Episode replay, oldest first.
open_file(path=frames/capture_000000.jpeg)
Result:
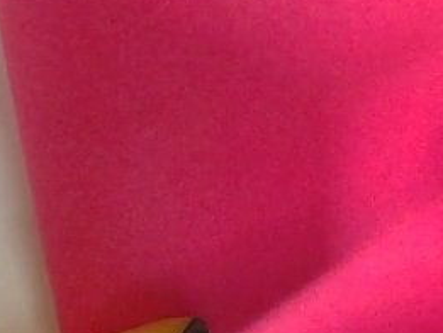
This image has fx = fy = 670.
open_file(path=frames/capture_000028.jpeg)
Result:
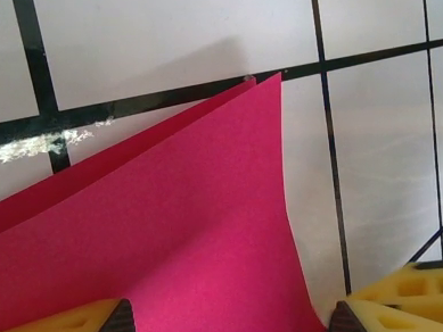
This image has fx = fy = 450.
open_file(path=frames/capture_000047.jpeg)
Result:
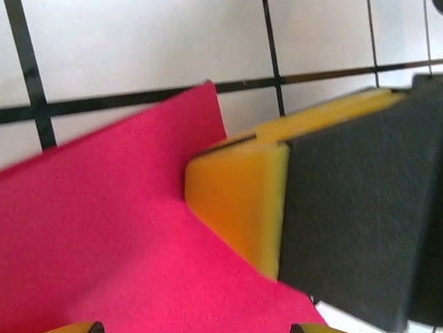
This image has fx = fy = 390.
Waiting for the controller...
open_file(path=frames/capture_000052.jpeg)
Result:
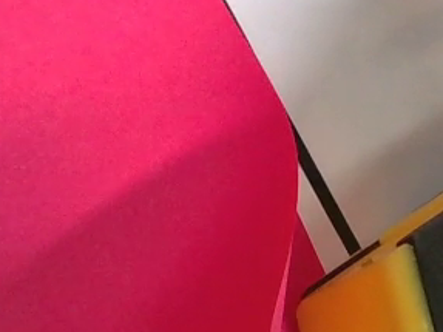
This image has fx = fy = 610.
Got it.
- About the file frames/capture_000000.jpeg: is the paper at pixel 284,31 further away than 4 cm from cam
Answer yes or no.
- yes
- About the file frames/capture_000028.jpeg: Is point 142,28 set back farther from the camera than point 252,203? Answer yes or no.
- no
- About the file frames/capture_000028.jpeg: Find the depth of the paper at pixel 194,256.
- 11.3 cm
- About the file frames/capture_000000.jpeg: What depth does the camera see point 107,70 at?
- 8.1 cm
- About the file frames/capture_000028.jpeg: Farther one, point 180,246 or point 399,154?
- point 399,154
